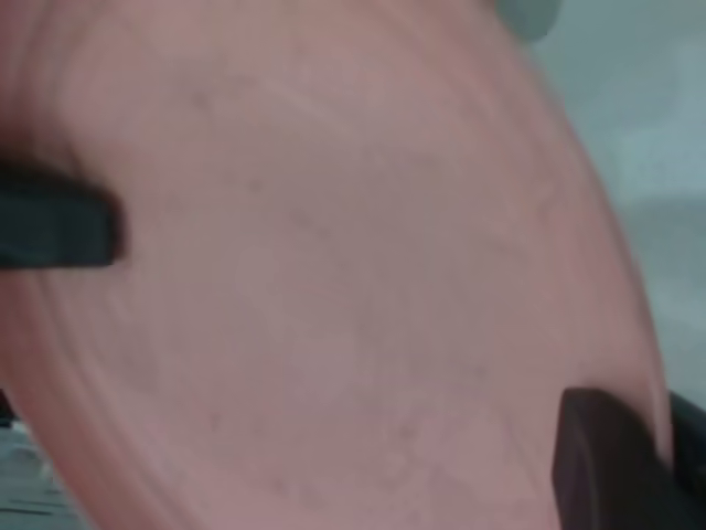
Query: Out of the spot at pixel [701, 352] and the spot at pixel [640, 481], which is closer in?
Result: the spot at pixel [640, 481]
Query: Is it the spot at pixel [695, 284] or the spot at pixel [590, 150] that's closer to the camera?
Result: the spot at pixel [695, 284]
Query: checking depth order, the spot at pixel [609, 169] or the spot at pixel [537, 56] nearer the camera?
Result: the spot at pixel [609, 169]
